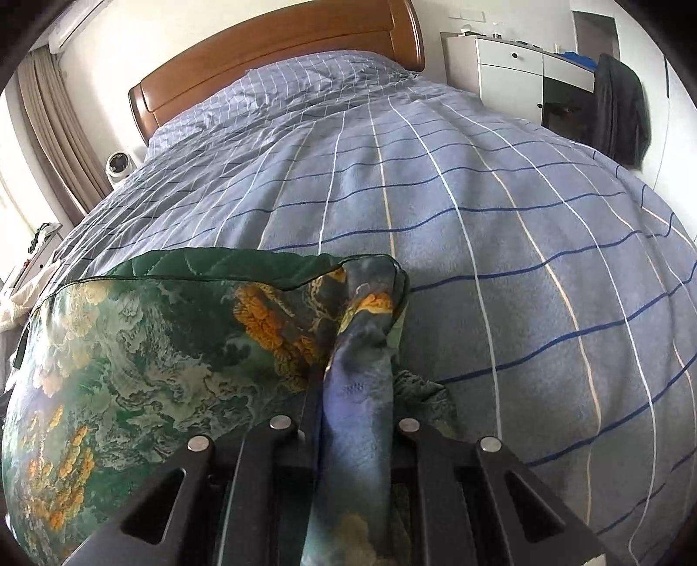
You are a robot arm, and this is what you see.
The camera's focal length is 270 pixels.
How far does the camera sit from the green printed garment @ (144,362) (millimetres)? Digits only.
99
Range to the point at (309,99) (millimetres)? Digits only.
708
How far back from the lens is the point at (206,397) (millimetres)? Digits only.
100
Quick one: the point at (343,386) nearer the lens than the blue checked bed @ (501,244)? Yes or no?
Yes
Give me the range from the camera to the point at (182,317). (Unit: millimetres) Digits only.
107
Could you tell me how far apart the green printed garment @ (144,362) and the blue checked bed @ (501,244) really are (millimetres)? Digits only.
204
